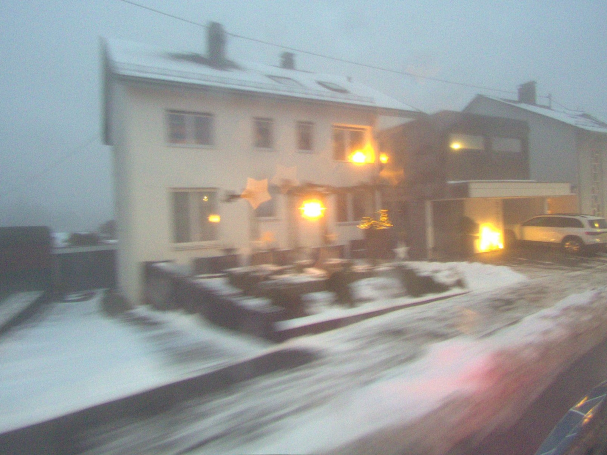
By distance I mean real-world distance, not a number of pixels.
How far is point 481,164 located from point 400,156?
3363 mm

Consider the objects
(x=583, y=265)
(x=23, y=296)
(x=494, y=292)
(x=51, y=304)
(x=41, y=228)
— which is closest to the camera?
(x=494, y=292)

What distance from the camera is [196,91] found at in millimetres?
1519

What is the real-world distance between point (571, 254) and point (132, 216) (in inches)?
687

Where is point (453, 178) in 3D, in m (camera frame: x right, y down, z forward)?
(5.72, -1.84, 14.81)

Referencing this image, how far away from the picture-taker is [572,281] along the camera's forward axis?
10.0 meters

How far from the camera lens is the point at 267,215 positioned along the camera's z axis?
15675mm

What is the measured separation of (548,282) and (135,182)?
41.5 ft

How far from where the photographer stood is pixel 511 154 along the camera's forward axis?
1666 cm

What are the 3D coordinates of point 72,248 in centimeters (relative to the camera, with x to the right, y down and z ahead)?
(-1351, 116, 2126)

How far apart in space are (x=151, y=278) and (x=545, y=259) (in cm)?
1422

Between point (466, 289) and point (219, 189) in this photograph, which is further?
point (219, 189)

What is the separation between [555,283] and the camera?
979cm

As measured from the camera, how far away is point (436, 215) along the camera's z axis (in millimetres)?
15939

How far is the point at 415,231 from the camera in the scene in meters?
16.3

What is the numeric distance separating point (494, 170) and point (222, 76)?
17.0 meters

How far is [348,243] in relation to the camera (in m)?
17.5

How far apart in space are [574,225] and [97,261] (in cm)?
2537

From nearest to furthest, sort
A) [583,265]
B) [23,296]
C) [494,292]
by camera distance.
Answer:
[494,292]
[23,296]
[583,265]

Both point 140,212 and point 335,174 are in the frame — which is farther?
point 335,174

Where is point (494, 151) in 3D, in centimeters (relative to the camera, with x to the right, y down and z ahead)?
(794, -303, 1617)

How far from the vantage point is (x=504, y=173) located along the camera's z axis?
53.7 ft

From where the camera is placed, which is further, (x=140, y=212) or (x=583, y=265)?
(x=583, y=265)
